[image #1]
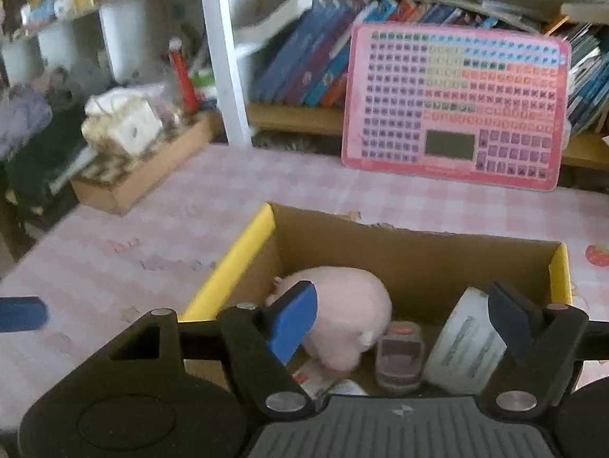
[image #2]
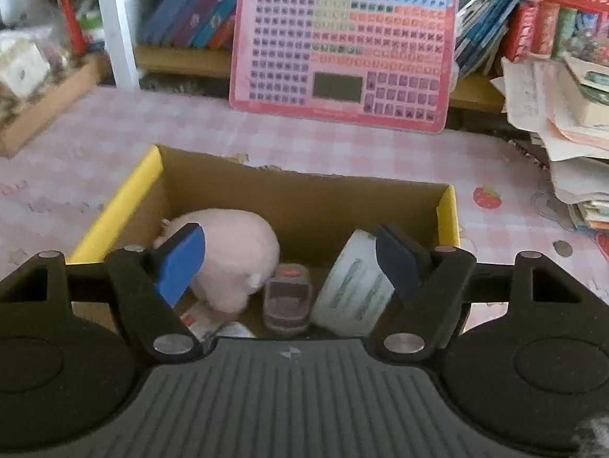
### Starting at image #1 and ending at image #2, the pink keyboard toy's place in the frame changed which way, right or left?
left

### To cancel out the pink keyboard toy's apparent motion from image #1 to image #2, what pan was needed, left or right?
left

